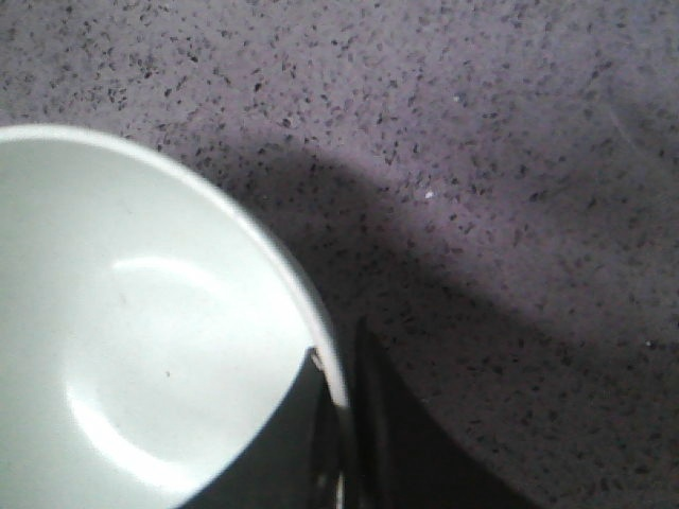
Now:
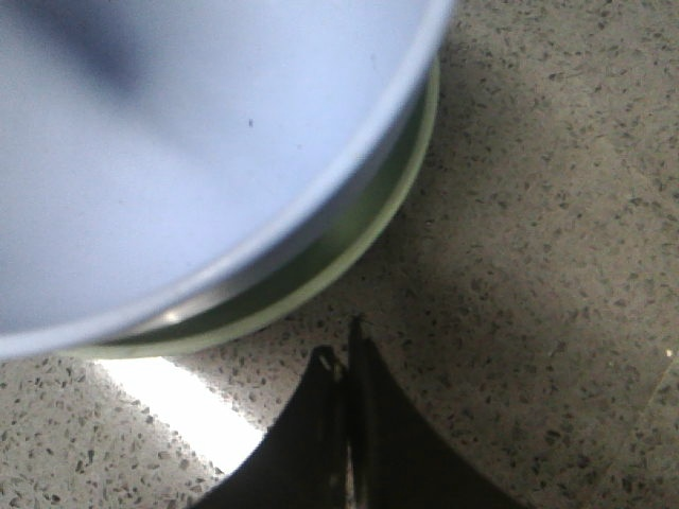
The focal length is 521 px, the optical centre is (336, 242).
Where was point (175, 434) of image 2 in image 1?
out of view
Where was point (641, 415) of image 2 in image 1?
out of view
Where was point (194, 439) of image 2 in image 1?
out of view
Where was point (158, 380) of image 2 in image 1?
out of view
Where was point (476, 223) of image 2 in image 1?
[471, 398]
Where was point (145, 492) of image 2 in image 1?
out of view
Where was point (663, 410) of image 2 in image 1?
out of view
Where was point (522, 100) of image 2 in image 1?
[501, 235]
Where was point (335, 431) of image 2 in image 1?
on the gripper
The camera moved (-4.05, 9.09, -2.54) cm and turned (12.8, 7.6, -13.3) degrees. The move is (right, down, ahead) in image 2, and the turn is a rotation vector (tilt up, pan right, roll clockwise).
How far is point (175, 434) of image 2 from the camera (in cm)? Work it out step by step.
In image 1: out of view, so can't triangulate
Depth by eye ~ 15.1 cm
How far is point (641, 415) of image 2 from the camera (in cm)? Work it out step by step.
In image 1: out of view, so can't triangulate
Depth by eye ~ 14.8 cm
